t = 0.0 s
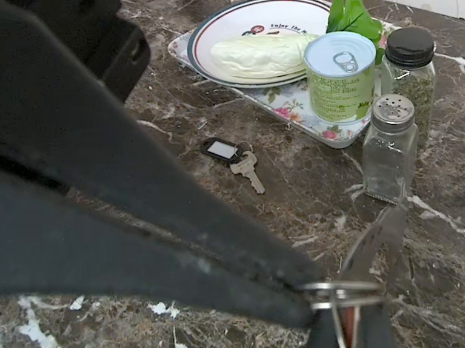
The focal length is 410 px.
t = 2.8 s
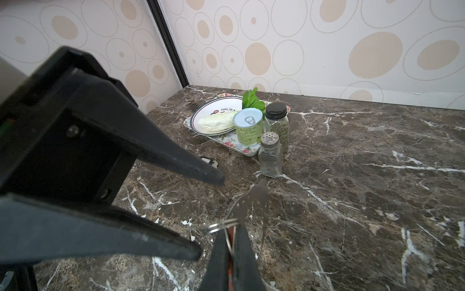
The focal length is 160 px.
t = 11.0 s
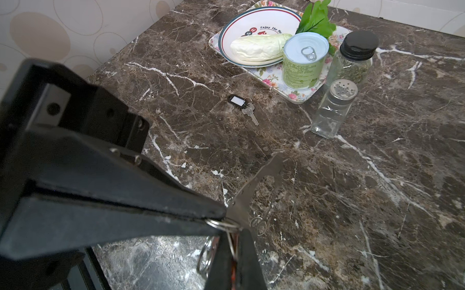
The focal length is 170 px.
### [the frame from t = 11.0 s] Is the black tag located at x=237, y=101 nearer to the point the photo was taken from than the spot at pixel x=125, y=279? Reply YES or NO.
NO

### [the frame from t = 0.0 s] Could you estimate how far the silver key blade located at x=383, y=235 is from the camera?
Close to 31.2 centimetres.

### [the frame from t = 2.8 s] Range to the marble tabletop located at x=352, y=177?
The camera is 30.7 centimetres from the marble tabletop located at x=352, y=177.

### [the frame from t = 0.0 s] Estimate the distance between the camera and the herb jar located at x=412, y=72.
Maybe 31.4 centimetres.

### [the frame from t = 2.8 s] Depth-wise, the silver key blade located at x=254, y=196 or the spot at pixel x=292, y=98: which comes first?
Closer: the silver key blade located at x=254, y=196

